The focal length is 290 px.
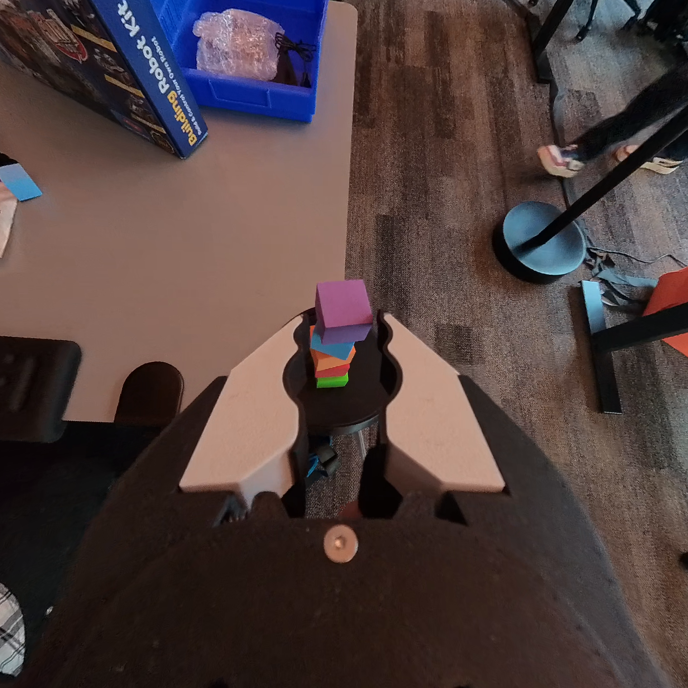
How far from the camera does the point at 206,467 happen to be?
65 millimetres

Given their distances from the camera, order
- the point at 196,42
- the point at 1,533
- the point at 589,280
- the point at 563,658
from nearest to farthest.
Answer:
1. the point at 563,658
2. the point at 1,533
3. the point at 196,42
4. the point at 589,280

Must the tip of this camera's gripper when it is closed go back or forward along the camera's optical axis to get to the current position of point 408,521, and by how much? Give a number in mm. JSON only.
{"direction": "back", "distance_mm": 100}

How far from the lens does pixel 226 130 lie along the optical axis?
421 mm

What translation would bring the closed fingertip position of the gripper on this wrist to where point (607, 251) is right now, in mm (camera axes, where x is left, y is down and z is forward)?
(-1212, -414, 1178)

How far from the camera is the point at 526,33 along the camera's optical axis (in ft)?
5.777

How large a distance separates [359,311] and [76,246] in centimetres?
40.1

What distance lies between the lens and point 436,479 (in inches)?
2.50

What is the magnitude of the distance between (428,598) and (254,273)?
1.200 ft

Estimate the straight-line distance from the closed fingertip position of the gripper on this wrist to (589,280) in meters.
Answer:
1.589

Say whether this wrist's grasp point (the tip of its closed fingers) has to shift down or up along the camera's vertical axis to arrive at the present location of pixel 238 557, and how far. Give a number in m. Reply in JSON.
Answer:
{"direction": "down", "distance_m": 0.050}

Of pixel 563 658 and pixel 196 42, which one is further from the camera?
pixel 196 42

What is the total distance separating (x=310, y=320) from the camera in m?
0.183

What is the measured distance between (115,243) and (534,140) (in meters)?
1.962

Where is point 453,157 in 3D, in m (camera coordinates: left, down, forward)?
(-0.541, -0.923, 1.426)

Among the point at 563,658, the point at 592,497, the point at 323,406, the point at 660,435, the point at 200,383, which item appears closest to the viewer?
the point at 563,658

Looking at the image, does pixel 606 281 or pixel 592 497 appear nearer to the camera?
pixel 592 497

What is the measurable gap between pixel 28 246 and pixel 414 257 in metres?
1.157

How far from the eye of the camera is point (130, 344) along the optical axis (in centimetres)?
32.3

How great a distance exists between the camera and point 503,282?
1250mm

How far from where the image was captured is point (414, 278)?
121.6 cm

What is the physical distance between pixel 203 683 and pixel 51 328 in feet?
1.377

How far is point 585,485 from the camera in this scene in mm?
1036

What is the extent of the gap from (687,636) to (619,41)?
306.9 centimetres

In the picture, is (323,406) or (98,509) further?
(98,509)

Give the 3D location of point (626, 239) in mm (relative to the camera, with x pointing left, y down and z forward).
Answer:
(-1347, -498, 1376)

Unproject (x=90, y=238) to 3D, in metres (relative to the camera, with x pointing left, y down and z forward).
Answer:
(0.310, -0.130, 0.353)
